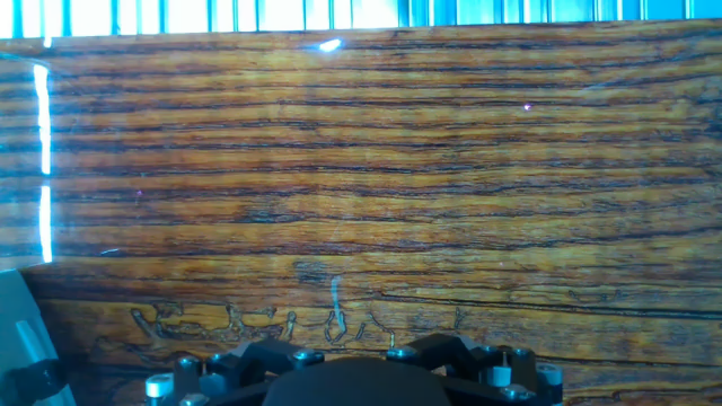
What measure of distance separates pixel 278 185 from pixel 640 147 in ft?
0.99

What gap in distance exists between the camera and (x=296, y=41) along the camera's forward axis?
42.4cm

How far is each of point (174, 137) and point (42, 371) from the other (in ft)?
0.64

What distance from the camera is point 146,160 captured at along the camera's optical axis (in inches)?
16.59

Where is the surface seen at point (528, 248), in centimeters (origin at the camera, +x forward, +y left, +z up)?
(42.3, -13.6, -4.2)

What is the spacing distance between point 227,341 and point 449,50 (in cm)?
30.4

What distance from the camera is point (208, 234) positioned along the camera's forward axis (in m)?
0.42

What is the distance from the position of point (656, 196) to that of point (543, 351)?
0.518 feet

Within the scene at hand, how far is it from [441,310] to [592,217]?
147 millimetres

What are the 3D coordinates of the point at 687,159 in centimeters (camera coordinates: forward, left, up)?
(42.3, -26.7, 3.2)

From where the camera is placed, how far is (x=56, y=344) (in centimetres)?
41.9

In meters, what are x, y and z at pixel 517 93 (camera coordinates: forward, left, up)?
(0.425, -0.127, 0.088)

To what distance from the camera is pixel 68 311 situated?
420 millimetres

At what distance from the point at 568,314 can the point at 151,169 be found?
363 millimetres

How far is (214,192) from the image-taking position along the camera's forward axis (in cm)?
42.2

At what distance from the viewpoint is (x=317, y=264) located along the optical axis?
42.3 cm

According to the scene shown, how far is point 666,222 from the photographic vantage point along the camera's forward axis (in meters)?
0.42

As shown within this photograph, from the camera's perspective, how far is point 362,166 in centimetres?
42.3
